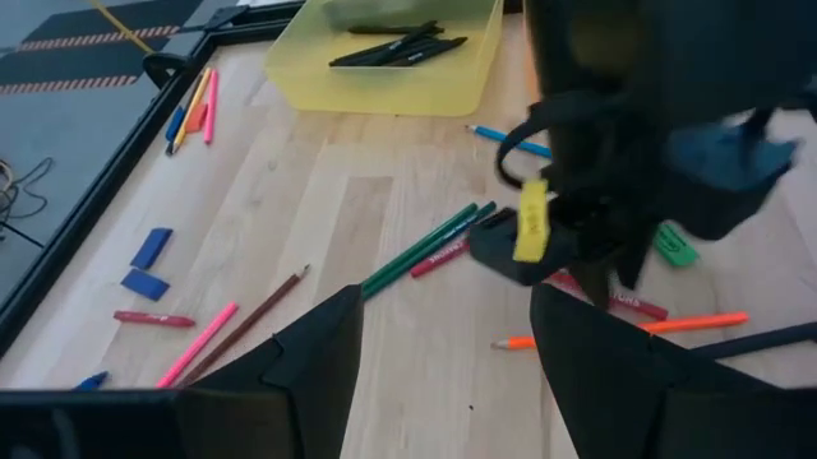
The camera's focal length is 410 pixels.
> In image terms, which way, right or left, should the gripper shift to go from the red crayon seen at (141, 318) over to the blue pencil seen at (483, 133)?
Right.
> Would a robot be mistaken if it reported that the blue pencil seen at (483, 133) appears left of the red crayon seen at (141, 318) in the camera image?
Yes.
